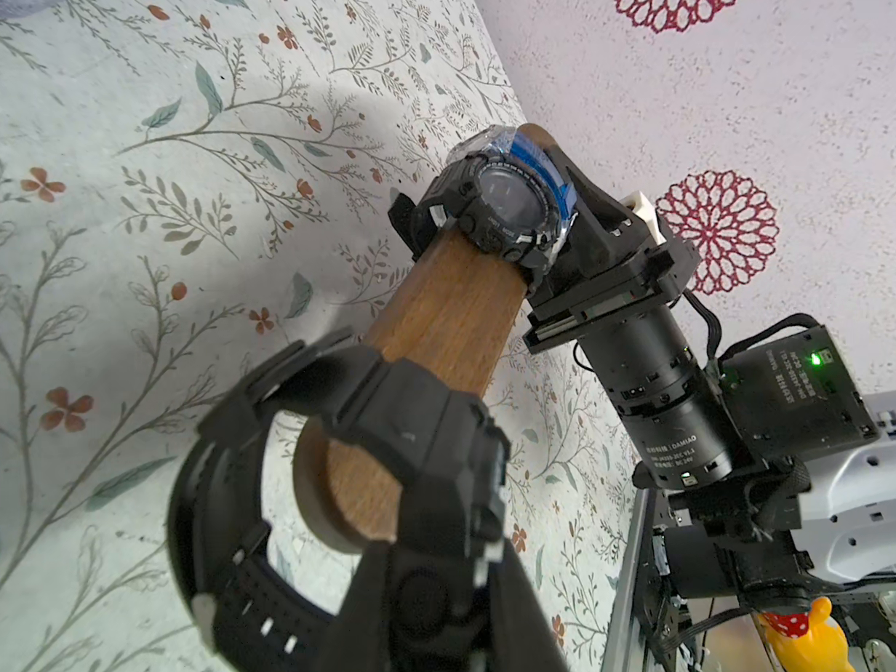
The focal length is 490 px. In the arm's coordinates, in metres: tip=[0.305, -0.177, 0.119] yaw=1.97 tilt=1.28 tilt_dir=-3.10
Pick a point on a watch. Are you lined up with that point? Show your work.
Watch: pixel (500, 190)
Going straight down, the gripper lands at: (178, 608)
Error right in the image ≈ 0.050 m
Error up in the image ≈ 0.148 m
Image right, in the arm's axes = (cos(yaw), sin(yaw)) = (cos(1.97), sin(1.97)) = (-0.389, 0.921)
Image up, in the arm's axes = (-sin(yaw), cos(yaw)) = (-0.921, -0.389)
Move = error right × image right + error up × image up = 0.050 × (-0.389, 0.921) + 0.148 × (-0.921, -0.389) = (-0.156, -0.012) m
New position = tip + move = (0.305, -0.177) + (-0.156, -0.012) = (0.149, -0.189) m
Distance to move = √((-0.156)² + (-0.012)²) = 0.156 m
Lined up (within 0.02 m)? 0.156 ≥ 0.02, so no
